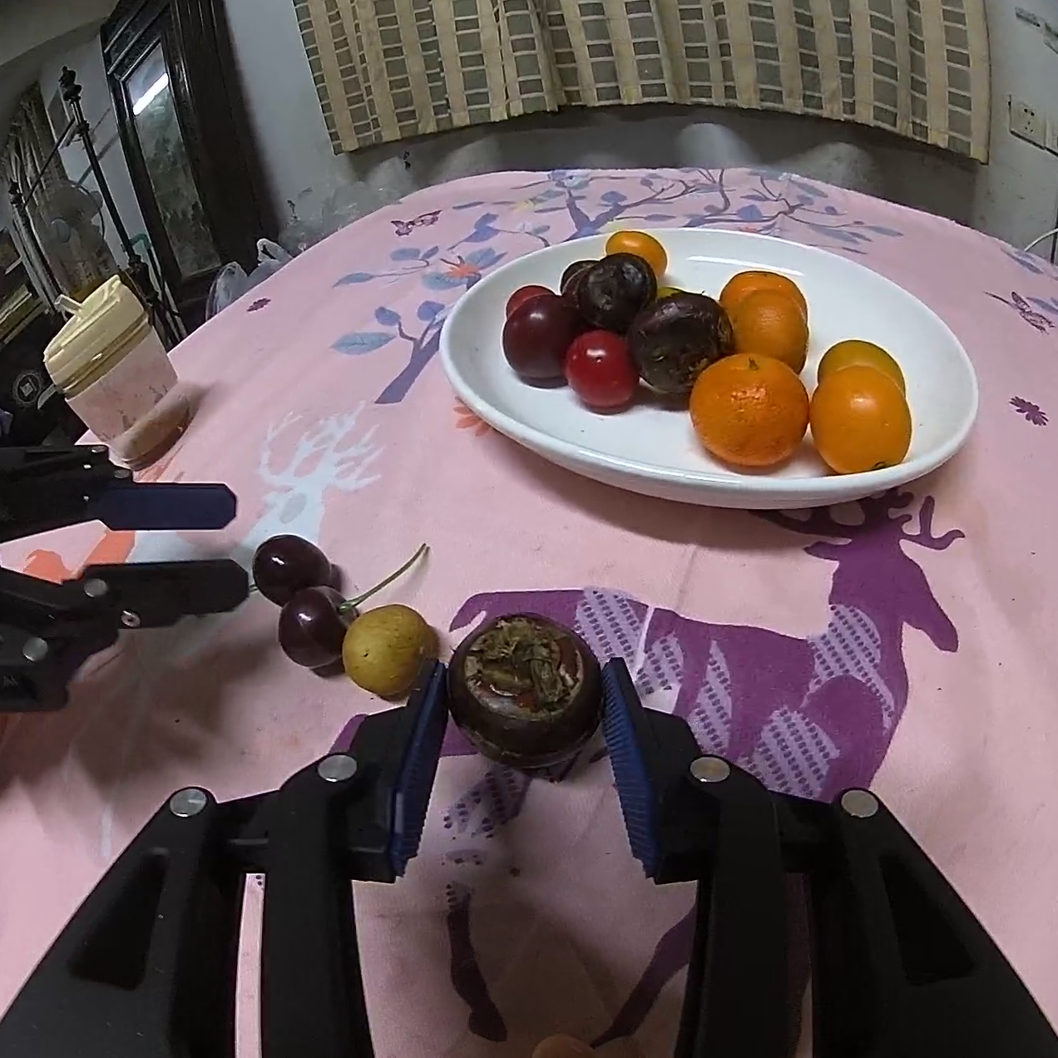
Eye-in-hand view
- Is the dark rough-topped round fruit located at column 524, row 680 more than 6 cm wide? Write 1 for yes and 0 for no.
- 0
- The white plate located at column 926, row 350 doesn't move. Which way, right or left, does the dark rough-topped round fruit located at column 524, row 680 need to travel in the image to reach it?
- right
- The white plate located at column 926, row 350 is the target. Does the dark rough-topped round fruit located at column 524, row 680 need to go farther from the camera or closer to it to reach it? Answer with one word.
- farther
- Regarding the picture, is the dark rough-topped round fruit located at column 524, row 680 down or up from the white plate located at column 926, row 350?
- down
